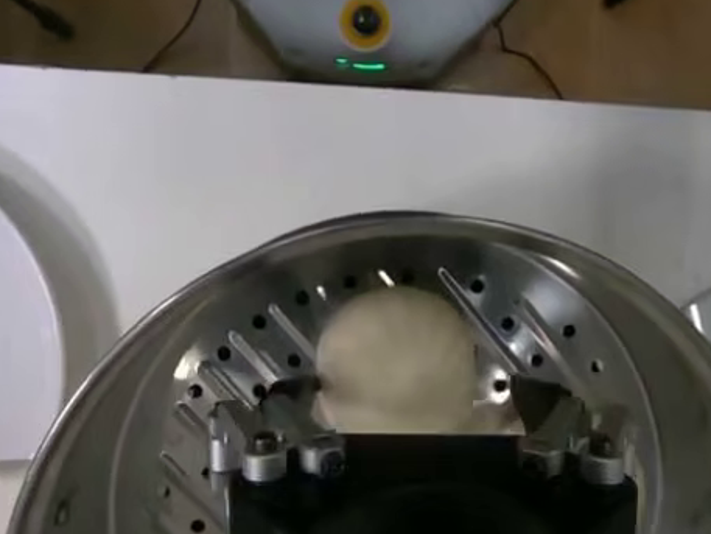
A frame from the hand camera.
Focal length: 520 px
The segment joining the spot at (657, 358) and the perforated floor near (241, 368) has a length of 20.0 cm.
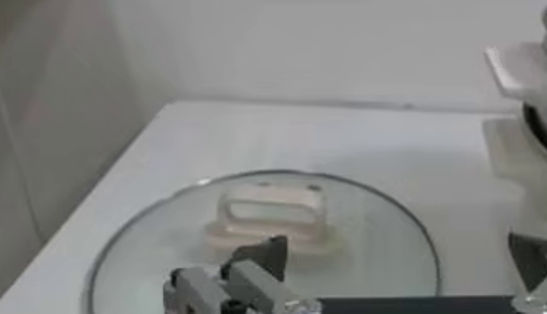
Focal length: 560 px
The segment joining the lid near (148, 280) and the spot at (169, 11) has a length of 41.1 cm.
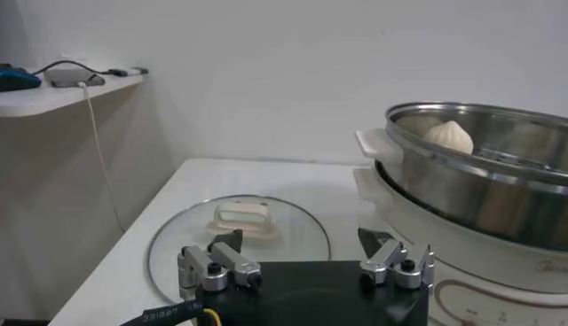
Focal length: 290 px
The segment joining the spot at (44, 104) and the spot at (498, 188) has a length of 57.4 cm.
